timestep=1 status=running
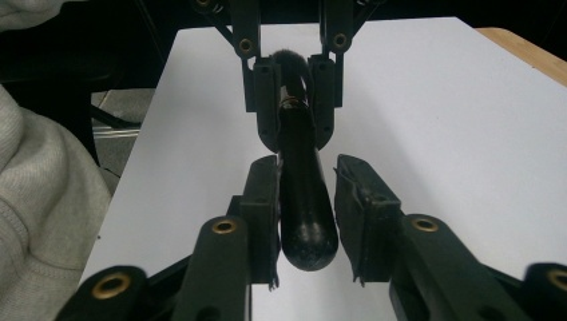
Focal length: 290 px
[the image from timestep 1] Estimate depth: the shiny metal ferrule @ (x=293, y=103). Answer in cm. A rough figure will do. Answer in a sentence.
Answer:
The camera is separated from the shiny metal ferrule @ (x=293, y=103) by 14 centimeters.
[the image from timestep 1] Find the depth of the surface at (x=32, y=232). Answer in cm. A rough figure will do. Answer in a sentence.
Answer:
The distance between the camera and the surface at (x=32, y=232) comes out to 20 centimeters.
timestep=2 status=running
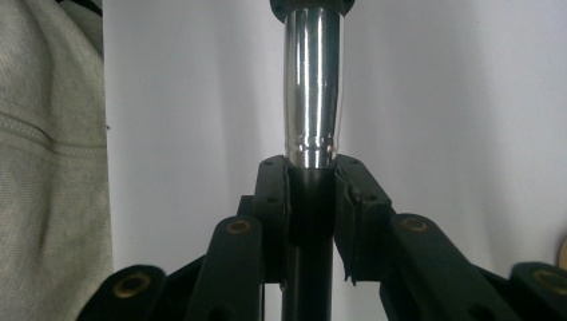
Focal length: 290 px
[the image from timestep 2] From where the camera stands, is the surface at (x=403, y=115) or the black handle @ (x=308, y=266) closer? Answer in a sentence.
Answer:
Depth-wise, of the surface at (x=403, y=115) and the black handle @ (x=308, y=266), the nearer is the black handle @ (x=308, y=266).
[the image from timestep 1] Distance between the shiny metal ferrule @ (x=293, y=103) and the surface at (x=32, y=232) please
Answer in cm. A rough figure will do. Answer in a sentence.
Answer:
The straight-line distance between the shiny metal ferrule @ (x=293, y=103) and the surface at (x=32, y=232) is 20 centimeters.
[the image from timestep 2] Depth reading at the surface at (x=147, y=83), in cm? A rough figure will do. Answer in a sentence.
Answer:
The camera sees the surface at (x=147, y=83) at a depth of 21 centimeters.
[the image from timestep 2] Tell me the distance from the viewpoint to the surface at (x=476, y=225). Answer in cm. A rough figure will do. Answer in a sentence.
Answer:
From the lens, the surface at (x=476, y=225) is about 18 centimeters away.
